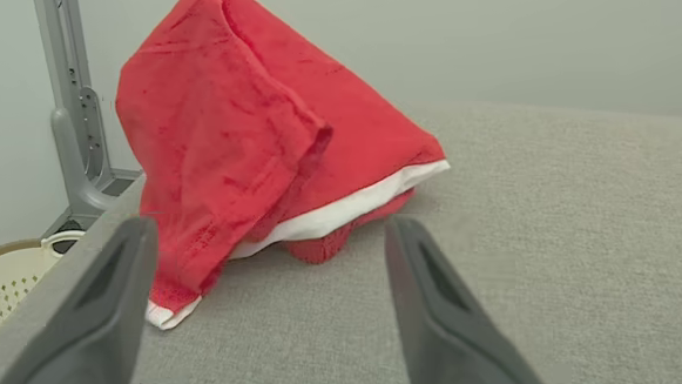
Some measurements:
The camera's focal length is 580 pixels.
Prompt: Estimate depth: the garment at x=254, y=128.
Response: 0.299 m

Prompt: Estimate depth: the point at x=312, y=270.
Response: 0.333 m

Prompt: Estimate depth: the point at x=271, y=374.
Response: 0.272 m

Prompt: Estimate depth: the point at x=468, y=51.
Response: 0.871 m

Prompt: Estimate depth: the point at x=173, y=321.
Response: 0.292 m

Prompt: Estimate depth: the point at x=264, y=202.
Response: 0.290 m

